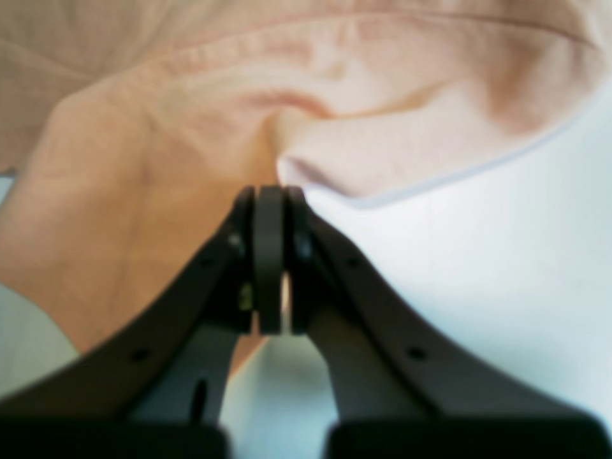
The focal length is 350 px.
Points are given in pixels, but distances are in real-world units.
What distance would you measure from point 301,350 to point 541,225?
90 millimetres

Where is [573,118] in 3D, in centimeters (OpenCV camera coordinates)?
(7.6, -3.2, 10.5)

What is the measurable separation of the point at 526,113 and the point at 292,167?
0.238ft

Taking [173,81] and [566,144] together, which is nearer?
[566,144]

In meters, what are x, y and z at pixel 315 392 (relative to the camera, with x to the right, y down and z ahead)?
(0.003, 0.062, 0.133)

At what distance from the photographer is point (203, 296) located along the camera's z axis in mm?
71

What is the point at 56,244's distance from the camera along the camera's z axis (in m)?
0.167

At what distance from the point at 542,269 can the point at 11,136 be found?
0.262 m

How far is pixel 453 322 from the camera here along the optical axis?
0.117 meters

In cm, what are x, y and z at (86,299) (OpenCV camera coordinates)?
(-11.0, 3.5, 16.7)

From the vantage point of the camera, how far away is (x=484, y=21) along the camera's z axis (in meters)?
0.112

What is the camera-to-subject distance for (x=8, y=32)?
185 mm

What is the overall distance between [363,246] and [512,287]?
0.154 ft

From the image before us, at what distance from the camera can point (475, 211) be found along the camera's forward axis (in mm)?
115

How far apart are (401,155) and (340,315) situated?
66 millimetres

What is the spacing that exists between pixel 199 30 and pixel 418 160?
0.107 metres

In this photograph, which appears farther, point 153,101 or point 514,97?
point 153,101

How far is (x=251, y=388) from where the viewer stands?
0.466 ft

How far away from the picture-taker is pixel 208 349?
0.073 metres

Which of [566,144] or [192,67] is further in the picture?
[192,67]

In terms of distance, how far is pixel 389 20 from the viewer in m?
0.122
